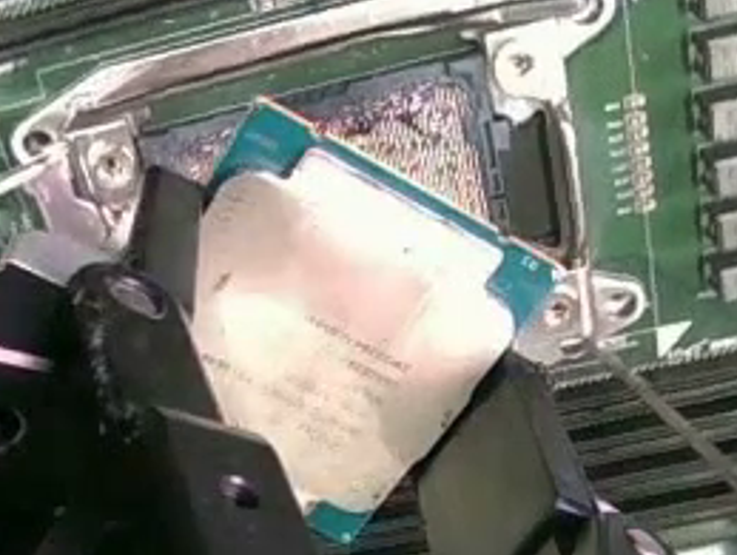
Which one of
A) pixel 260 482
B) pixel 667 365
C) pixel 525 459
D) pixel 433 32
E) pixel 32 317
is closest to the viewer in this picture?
pixel 260 482

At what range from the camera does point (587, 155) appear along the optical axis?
20.3cm

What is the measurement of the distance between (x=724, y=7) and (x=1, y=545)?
13.9 cm

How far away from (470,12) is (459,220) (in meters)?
0.056

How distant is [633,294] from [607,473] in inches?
1.60

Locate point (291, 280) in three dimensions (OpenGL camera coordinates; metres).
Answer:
(-0.010, -0.001, -0.145)

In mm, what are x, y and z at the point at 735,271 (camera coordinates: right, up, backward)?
(64, 1, -207)

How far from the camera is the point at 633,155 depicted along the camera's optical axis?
0.203 meters

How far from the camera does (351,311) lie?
147 mm

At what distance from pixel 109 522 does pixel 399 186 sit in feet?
0.219

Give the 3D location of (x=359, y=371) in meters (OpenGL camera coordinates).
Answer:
(-0.001, -0.013, -0.151)

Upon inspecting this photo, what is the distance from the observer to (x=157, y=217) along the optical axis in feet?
0.445

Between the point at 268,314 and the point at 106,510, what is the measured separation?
58 millimetres

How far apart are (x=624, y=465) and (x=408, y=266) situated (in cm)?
10.6

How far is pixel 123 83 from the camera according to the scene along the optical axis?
0.622 feet

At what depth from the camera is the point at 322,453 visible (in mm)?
157

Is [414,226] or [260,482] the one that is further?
[414,226]

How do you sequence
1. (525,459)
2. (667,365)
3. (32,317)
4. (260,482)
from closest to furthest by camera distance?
(260,482) → (32,317) → (525,459) → (667,365)

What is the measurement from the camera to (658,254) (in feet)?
0.698

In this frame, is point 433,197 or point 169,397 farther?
point 433,197

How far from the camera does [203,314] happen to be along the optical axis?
146 millimetres

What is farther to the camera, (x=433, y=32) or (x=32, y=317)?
(x=433, y=32)

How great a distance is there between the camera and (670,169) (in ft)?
0.674
